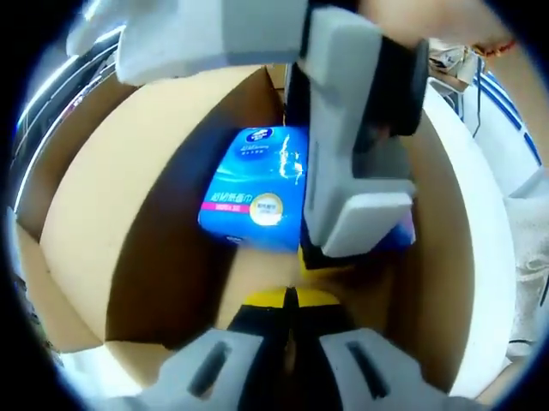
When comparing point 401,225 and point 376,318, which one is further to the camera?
point 376,318

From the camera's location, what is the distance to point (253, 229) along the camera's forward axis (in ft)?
0.327

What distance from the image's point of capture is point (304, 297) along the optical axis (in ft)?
0.298

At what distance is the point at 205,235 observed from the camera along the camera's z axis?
12.8cm

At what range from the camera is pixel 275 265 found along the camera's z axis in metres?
0.139

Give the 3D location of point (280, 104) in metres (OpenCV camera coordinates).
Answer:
(-0.009, -0.139, 0.212)

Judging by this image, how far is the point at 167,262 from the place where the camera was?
93mm

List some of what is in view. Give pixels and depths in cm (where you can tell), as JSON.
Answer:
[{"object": "open cardboard box", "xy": [111, 223]}, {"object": "blue tissue pack", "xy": [255, 187], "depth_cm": 10.6}]

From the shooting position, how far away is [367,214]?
4.4 centimetres

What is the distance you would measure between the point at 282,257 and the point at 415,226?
10.2cm

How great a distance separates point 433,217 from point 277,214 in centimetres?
8.8

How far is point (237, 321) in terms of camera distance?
6.7cm

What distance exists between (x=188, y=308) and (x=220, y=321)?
0.093ft

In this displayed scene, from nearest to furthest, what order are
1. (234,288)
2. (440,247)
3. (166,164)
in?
1. (440,247)
2. (166,164)
3. (234,288)

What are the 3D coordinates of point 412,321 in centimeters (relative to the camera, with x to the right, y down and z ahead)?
(6.9, 6.3, 6.7)

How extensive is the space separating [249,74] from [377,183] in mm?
181

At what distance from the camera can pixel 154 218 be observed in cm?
8.3

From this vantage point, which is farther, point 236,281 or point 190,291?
point 236,281
